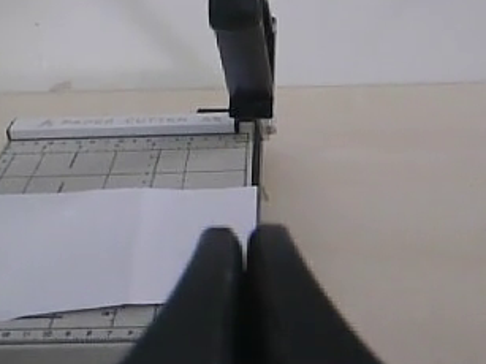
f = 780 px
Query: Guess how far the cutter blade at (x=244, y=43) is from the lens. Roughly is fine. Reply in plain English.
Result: The cutter blade at (x=244, y=43) sits 27 centimetres from the camera.
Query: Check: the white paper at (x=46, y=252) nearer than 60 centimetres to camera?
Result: yes
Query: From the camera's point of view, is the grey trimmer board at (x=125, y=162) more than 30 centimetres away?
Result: yes
